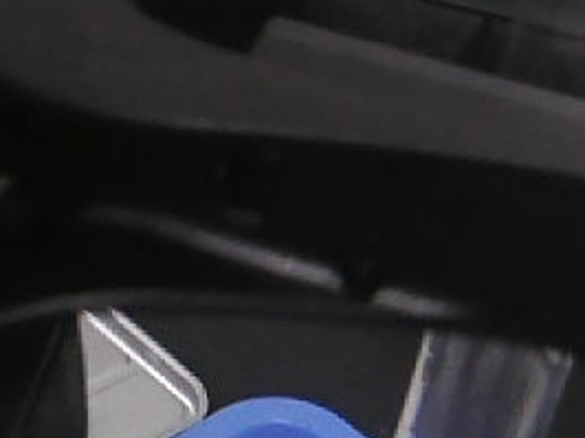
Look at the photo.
Taking the point at column 511, row 122 as the closer one, how much farther is the point at column 106, row 344? Round it. Say it as you would aloud.
Forty-four centimetres.
Depth to the point at column 537, row 271, please. Round it. Say it as you would aloud.
Eight centimetres.
How far away from the viewer does the point at column 53, row 159 sit? Round it. Say it as you would aloud.
Eight centimetres.
How far is the point at column 548, row 311 from the point at column 16, row 230? Round it. Say it as you would aloud.
Four centimetres.
Tell me how far into the scene the point at column 548, row 311 sits, measured from the camera. Round it. Say it as you would aloud.
Eight centimetres.
